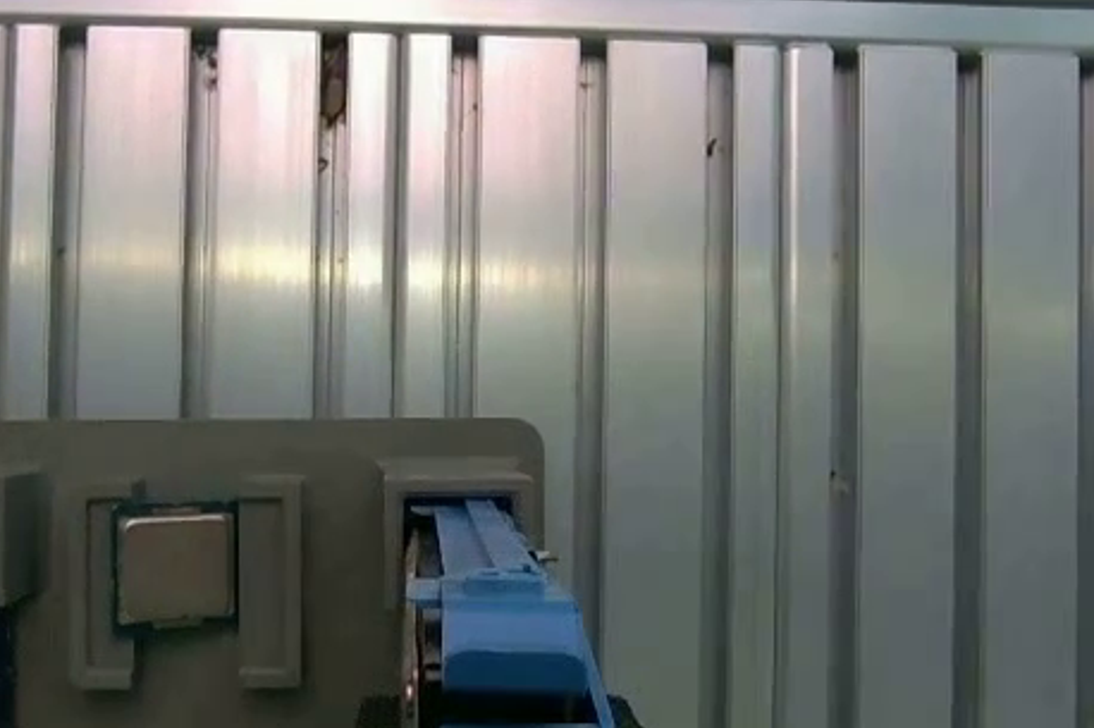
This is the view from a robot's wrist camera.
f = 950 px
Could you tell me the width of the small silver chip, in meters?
0.032 m wide.

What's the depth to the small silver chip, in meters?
Depth: 0.267 m.

